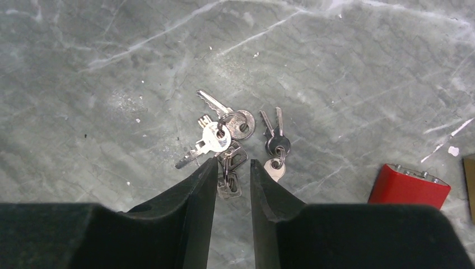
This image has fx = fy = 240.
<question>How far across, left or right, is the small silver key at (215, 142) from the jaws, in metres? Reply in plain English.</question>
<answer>Measured sideways from the fingers, the position of the small silver key at (215, 142) is 0.012 m left.</answer>
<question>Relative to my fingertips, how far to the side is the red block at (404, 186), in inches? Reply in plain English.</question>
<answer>In the left-right direction, the red block at (404, 186) is displaced from the claw by 3.9 in right.</answer>
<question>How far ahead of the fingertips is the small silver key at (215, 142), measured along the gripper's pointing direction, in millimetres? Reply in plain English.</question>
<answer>Only counting the approach direction, the small silver key at (215, 142) is forward of the fingertip plane by 17 mm.</answer>
